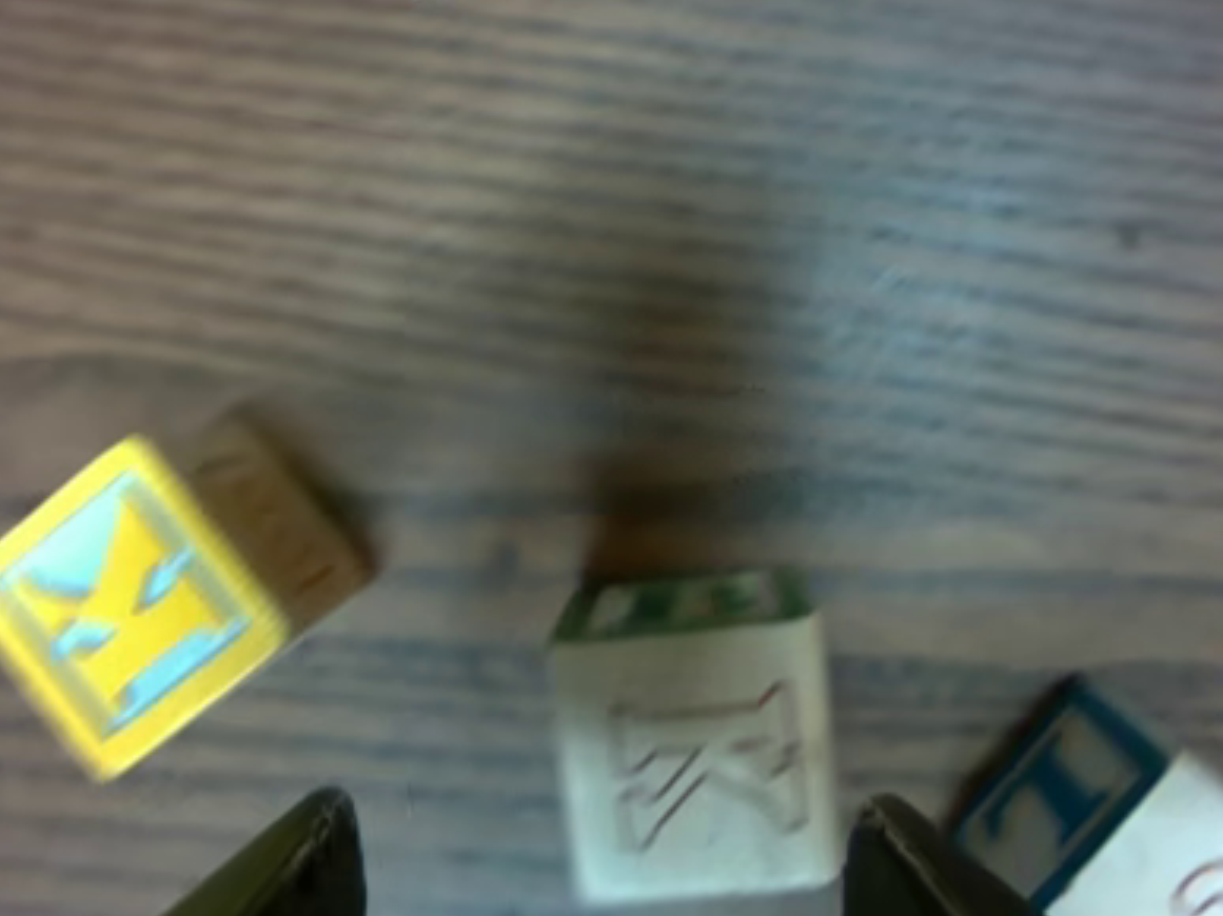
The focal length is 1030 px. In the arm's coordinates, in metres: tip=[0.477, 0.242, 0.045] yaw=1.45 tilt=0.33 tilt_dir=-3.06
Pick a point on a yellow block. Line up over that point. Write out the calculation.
Yellow block: at (124, 617)
Spot straight below the gripper: (607, 776)
Offset right in the picture ≈ -0.054 m
Offset up in the picture ≈ 0.017 m
Picture right, in the arm's axes = (cos(yaw), sin(yaw)) = (cos(1.45), sin(1.45)) = (0.121, 0.993)
Picture up, in the arm's axes = (-sin(yaw), cos(yaw)) = (-0.993, 0.121)
Move = offset right × picture right + offset up × picture up = -0.054 × (0.121, 0.993) + 0.017 × (-0.993, 0.121) = (-0.023, -0.052) m
Target = tip + move = (0.477, 0.242) + (-0.023, -0.052) = (0.454, 0.190) m
Distance to move = √((-0.023)² + (-0.052)²) = 0.057 m
Lined up to begin with (within 0.02 m)? 0.057 ≥ 0.02, so no
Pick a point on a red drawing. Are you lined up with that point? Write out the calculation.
Red drawing: at (722, 747)
Spot straight below the gripper: (607, 776)
Offset right in the picture ≈ 0.013 m
Offset up in the picture ≈ 0.004 m
Picture right, in the arm's axes = (cos(yaw), sin(yaw)) = (cos(1.45), sin(1.45)) = (0.121, 0.993)
Picture up, in the arm's axes = (-sin(yaw), cos(yaw)) = (-0.993, 0.121)
Move = offset right × picture right + offset up × picture up = 0.013 × (0.121, 0.993) + 0.004 × (-0.993, 0.121) = (-0.002, 0.013) m
Target = tip + move = (0.477, 0.242) + (-0.002, 0.013) = (0.475, 0.255) m
Distance to move = √((-0.002)² + 0.013²) = 0.013 m
Lined up (within 0.02 m)? 0.013 < 0.02, so yes
